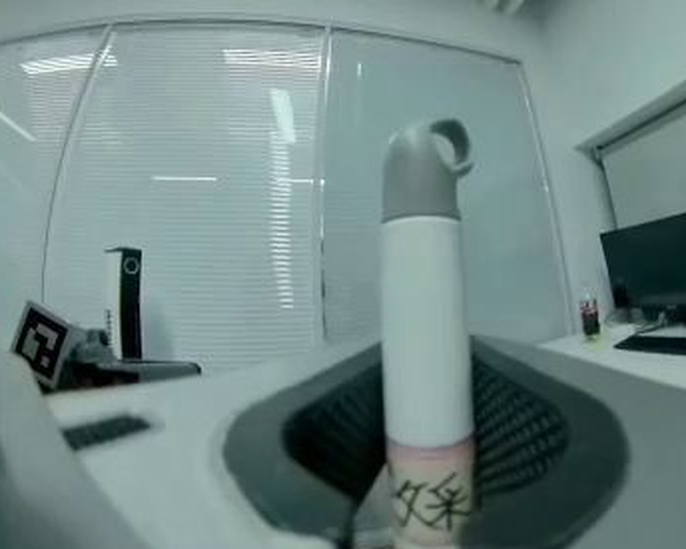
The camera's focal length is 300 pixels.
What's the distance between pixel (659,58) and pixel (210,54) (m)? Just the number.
2.008
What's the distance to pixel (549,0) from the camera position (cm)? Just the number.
105.6
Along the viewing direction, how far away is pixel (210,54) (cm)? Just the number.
114.9
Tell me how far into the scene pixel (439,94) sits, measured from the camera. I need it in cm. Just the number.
119.6
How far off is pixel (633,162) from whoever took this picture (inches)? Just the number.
37.4
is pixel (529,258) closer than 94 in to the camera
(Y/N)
Y
